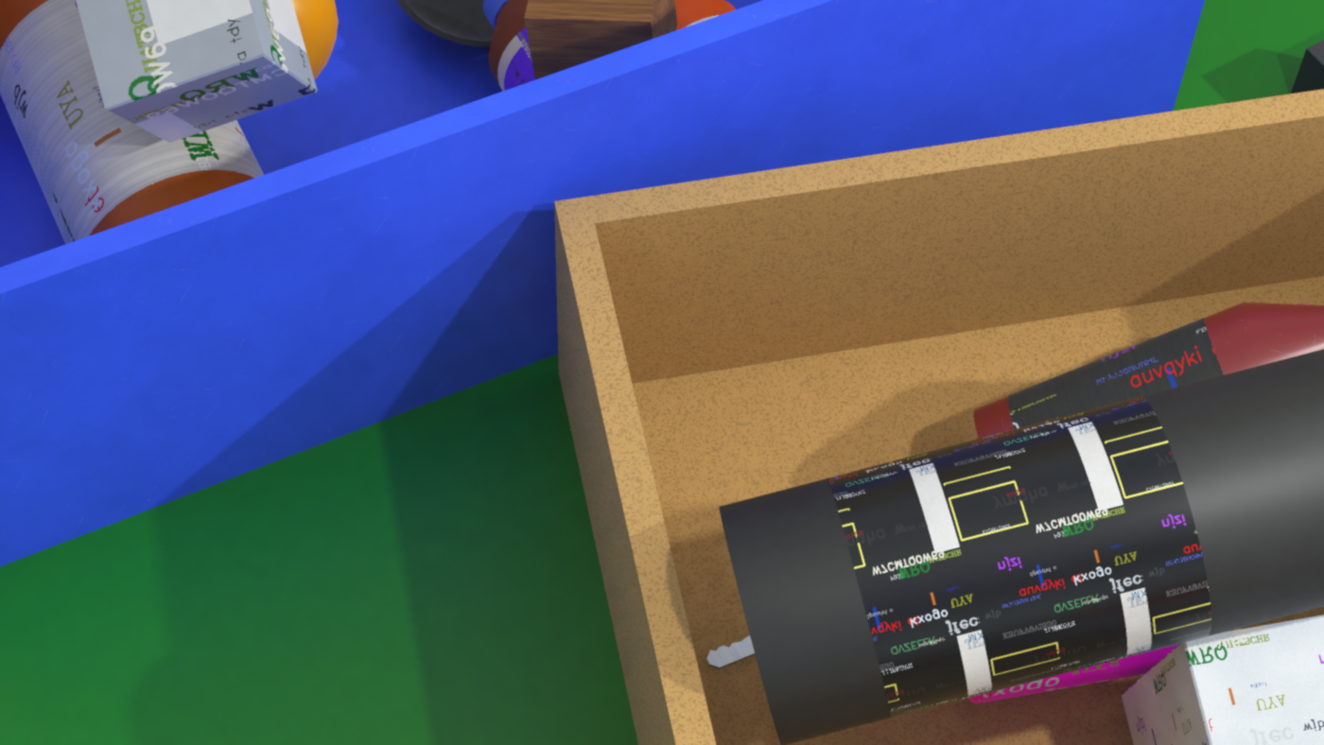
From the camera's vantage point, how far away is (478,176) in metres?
0.971

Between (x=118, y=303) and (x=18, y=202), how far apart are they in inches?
8.77

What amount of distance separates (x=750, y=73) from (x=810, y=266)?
88 mm

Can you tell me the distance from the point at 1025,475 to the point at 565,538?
245 mm

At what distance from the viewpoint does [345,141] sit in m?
1.156

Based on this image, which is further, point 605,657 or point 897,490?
point 605,657

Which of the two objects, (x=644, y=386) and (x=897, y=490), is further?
(x=644, y=386)

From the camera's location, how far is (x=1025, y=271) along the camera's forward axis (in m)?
1.073

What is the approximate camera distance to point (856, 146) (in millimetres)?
1074

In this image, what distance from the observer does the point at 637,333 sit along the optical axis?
105.3 cm

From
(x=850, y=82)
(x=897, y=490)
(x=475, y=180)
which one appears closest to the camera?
(x=897, y=490)

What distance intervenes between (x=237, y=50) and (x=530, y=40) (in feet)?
0.454

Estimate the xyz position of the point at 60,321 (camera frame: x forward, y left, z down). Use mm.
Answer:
(926, 221, -19)

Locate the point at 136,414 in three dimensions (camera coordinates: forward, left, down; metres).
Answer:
(0.992, 0.207, 0.017)

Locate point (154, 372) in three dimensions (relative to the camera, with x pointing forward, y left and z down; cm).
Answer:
(97.6, 19.6, 0.0)

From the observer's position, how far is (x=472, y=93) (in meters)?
1.173

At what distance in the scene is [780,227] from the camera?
1012 millimetres

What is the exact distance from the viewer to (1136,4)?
1.086m

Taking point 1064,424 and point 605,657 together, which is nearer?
point 1064,424

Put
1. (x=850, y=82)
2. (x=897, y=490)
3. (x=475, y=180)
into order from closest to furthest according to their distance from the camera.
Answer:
(x=897, y=490) → (x=475, y=180) → (x=850, y=82)

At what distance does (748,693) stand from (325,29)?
0.326 m

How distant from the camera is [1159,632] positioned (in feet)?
2.855

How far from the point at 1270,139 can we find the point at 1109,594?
0.261 meters
